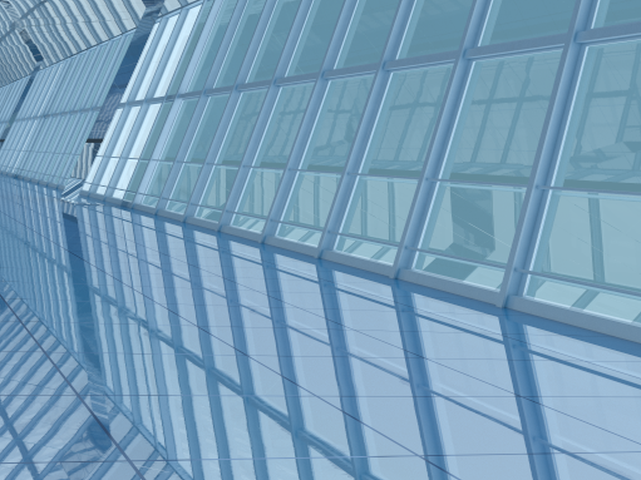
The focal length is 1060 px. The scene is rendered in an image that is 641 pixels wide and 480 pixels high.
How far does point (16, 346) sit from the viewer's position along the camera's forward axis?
5.67 meters

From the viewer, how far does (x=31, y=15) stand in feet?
77.0

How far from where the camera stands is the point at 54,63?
133 feet

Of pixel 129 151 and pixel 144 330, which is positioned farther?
pixel 129 151

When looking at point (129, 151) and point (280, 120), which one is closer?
point (129, 151)

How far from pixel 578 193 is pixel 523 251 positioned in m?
32.6

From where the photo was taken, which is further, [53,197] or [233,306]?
[53,197]

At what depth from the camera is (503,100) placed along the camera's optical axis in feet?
126

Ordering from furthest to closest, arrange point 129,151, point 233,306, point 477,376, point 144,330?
point 129,151
point 233,306
point 144,330
point 477,376

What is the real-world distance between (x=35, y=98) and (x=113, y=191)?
19284mm

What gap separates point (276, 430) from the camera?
14.4ft

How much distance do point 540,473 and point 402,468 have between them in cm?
48

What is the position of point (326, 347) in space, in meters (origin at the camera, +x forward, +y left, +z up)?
(6.43, -0.04, -0.54)

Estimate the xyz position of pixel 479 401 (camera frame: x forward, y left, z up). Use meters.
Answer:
(5.25, -0.70, -0.66)

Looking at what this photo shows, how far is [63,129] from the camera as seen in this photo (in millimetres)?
35299

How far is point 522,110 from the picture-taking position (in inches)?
1538

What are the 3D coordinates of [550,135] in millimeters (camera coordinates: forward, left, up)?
(9356, -1953, 836)

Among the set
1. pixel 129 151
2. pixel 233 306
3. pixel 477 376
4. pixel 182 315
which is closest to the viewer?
pixel 477 376

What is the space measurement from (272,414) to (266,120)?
12355mm

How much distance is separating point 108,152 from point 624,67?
26.5m

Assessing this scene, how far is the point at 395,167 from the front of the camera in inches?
1367

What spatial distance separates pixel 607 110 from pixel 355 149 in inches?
1226

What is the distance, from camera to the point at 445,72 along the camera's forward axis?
120ft
